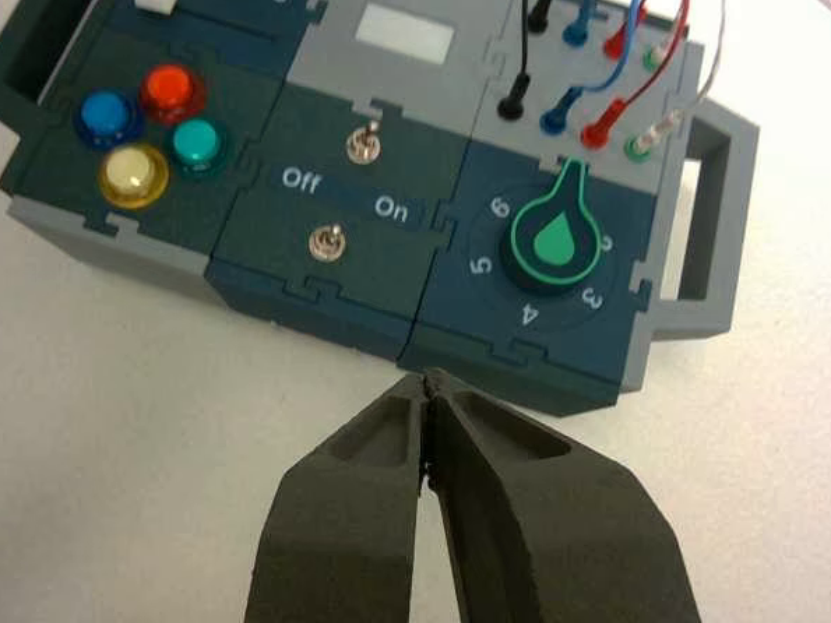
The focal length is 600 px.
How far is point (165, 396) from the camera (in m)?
0.34
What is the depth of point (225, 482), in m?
0.33
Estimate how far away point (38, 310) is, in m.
0.35
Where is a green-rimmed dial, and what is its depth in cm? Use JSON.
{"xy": [552, 239], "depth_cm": 26.5}
